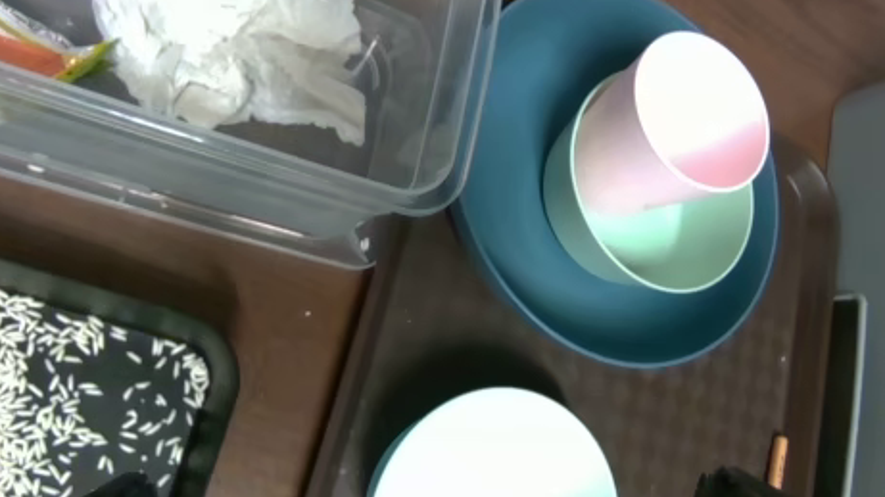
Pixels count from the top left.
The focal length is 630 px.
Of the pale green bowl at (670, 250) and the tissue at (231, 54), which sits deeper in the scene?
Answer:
The pale green bowl is farther.
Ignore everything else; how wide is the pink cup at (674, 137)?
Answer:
9.1 centimetres, roughly.
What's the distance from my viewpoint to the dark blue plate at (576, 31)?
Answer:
The depth is 34.2 centimetres.
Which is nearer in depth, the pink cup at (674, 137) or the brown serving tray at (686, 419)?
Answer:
It looks like the pink cup is nearer.
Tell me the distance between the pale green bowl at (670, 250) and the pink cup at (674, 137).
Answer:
They're about 6.7 centimetres apart.
